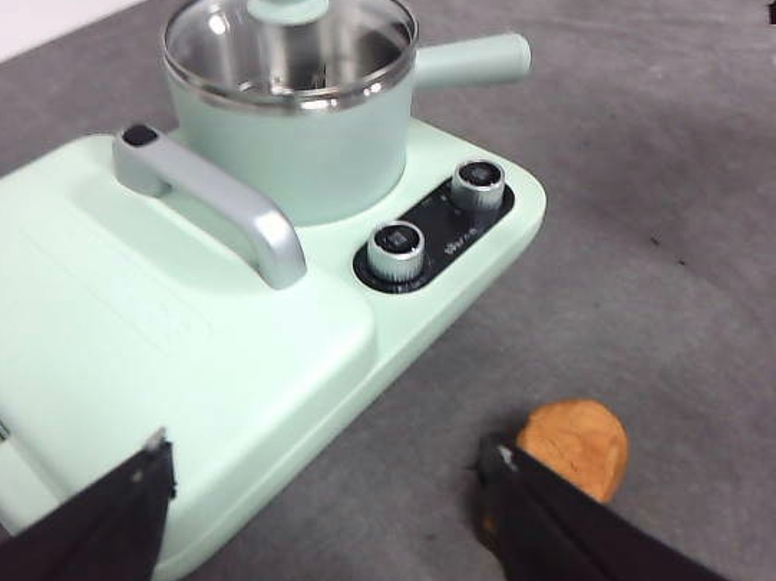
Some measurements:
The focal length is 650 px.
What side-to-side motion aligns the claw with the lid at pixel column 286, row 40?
1.0 in left
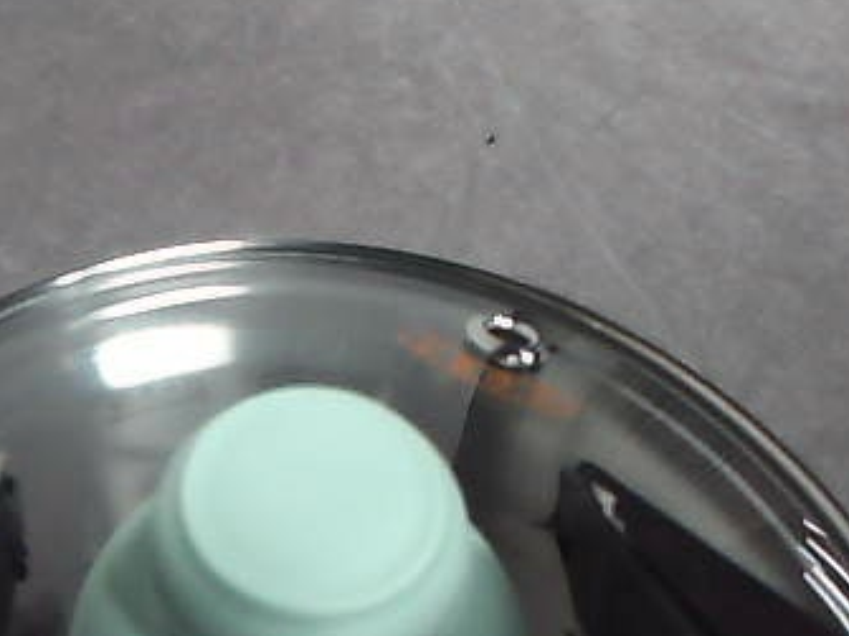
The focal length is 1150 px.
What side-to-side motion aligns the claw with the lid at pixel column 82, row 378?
1.4 in left
